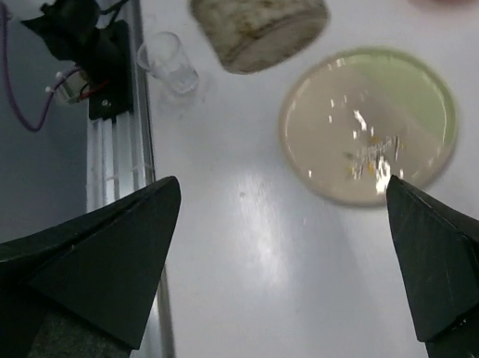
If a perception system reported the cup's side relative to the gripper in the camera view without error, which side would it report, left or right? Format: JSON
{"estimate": "left"}
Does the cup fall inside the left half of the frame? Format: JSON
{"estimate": "yes"}
